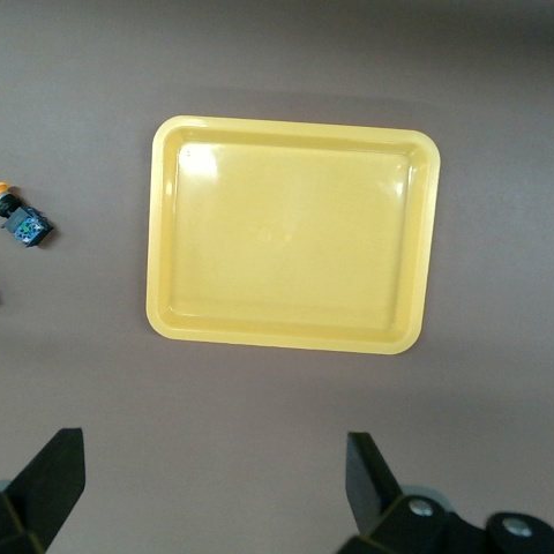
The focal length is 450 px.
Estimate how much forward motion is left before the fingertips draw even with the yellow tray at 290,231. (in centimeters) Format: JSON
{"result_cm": 40.1}
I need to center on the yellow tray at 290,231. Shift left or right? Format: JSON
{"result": "right"}
